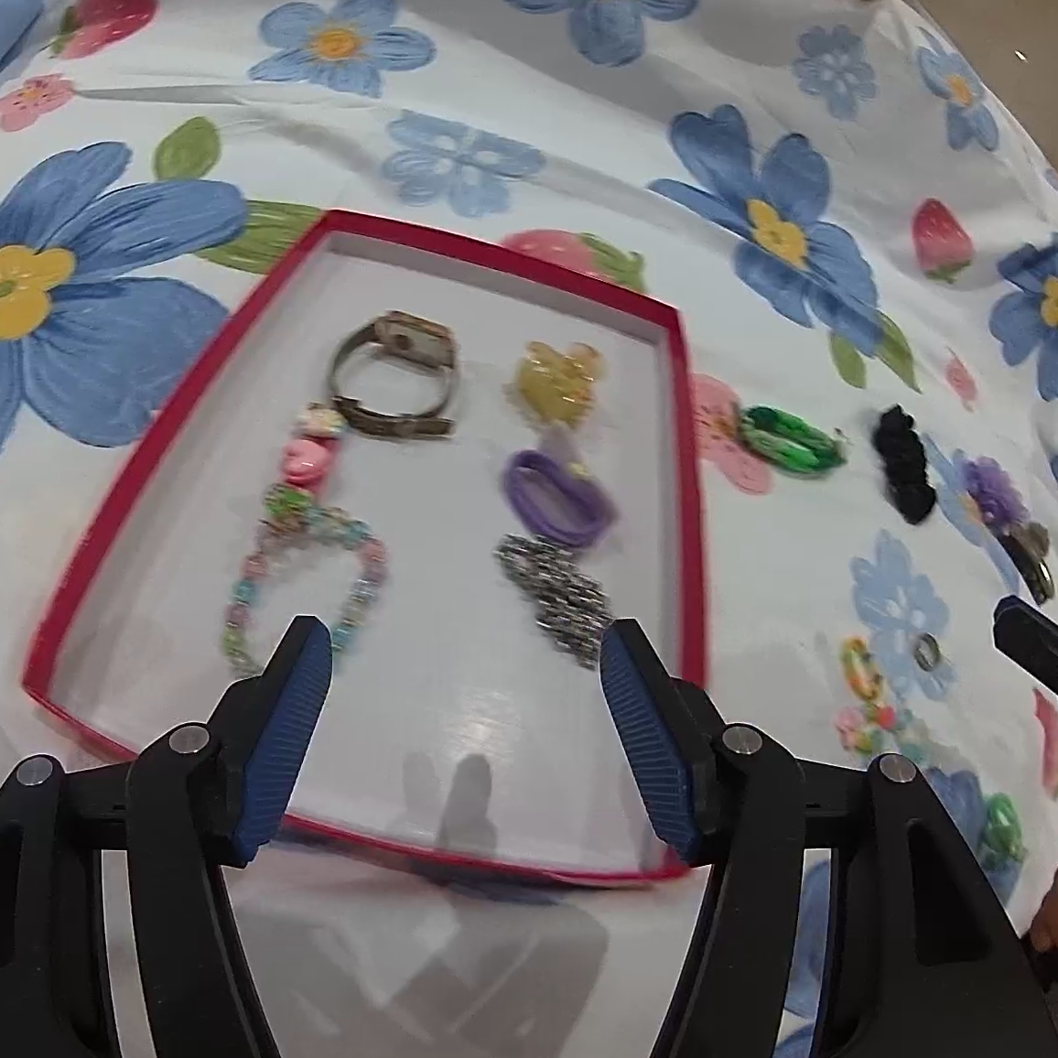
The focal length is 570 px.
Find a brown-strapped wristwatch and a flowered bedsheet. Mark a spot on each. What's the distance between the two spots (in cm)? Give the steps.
Brown-strapped wristwatch: at (402, 336), depth ≈ 25.6 cm
Flowered bedsheet: at (620, 83), depth ≈ 38.6 cm
Gap in the image plane ≈ 32.4 cm
Depth gap = 38.6 - 25.6 = 13.0 cm
Distance = √(gap in the image plane² + depth gap²) = √(32.4² + 13.0²) = 34.9 cm
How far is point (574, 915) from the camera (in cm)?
12.5
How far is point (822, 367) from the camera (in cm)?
34.9
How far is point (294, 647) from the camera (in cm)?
10.1
